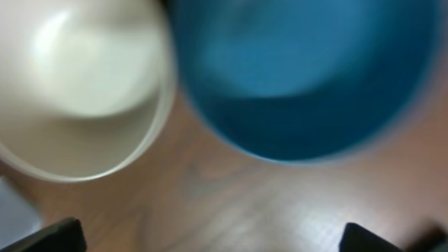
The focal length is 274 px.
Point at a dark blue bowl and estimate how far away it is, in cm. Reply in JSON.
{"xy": [311, 68], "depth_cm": 23.0}
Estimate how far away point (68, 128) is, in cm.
26.4
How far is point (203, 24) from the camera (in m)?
0.227
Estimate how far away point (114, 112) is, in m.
0.262
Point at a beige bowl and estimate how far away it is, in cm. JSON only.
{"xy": [59, 85], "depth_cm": 26.3}
